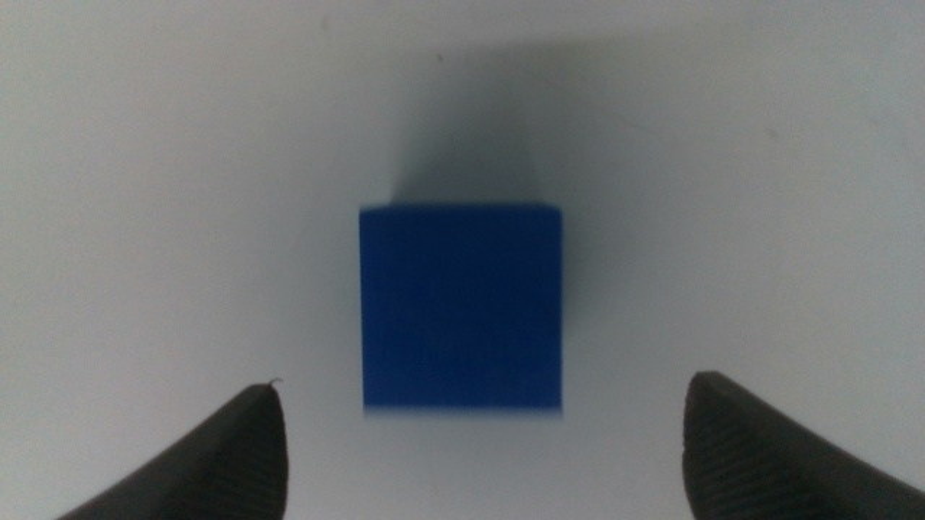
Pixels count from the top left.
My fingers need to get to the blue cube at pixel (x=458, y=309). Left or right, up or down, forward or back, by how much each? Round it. The move is 0 inches to the left, 0 inches up and 2 inches forward.
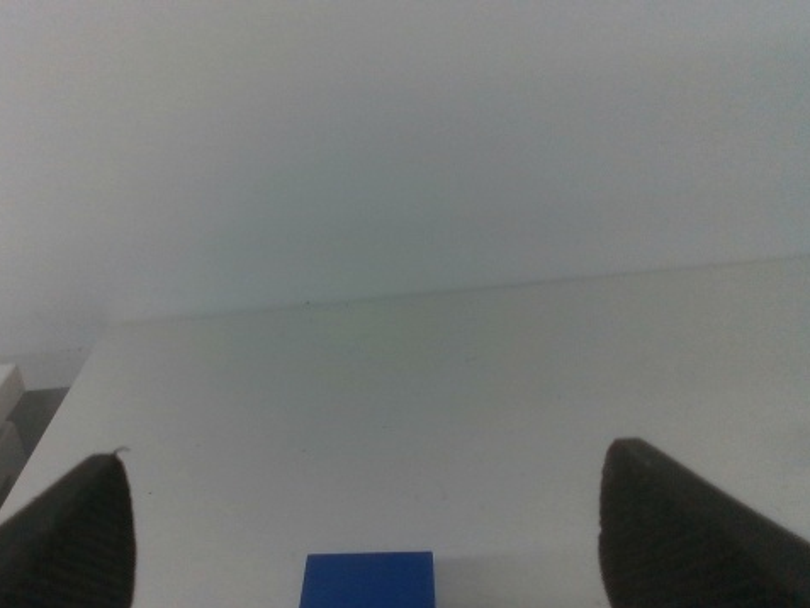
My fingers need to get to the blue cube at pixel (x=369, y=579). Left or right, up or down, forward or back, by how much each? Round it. The move is 0 inches to the right, 5 inches down and 5 inches forward.
